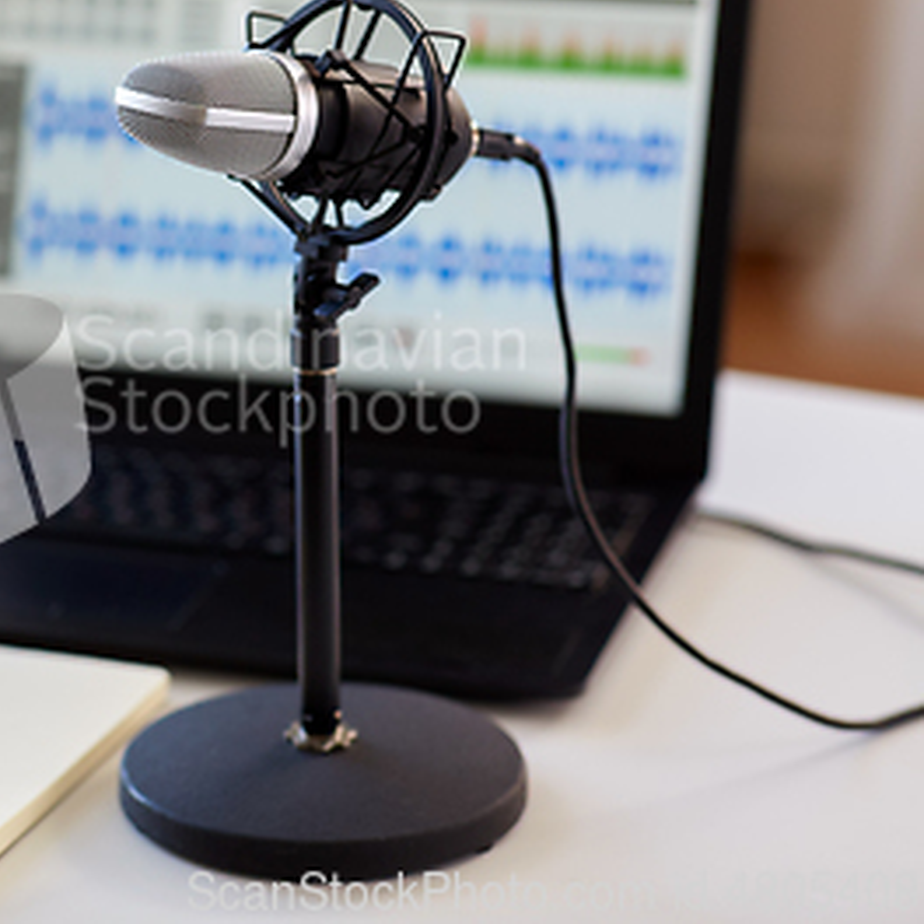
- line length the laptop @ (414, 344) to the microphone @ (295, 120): 33 centimetres
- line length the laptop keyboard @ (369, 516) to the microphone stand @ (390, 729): 18 centimetres
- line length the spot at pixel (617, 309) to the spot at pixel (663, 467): 6 centimetres
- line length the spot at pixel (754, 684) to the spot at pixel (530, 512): 14 centimetres
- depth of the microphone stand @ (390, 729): 99 centimetres
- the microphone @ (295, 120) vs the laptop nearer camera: The microphone
